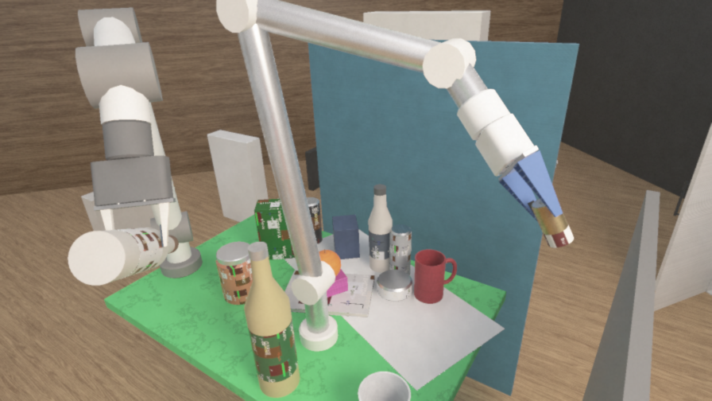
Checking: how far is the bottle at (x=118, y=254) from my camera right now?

0.464 m

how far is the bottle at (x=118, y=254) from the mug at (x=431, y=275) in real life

0.646 m

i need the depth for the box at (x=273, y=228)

1.107 m

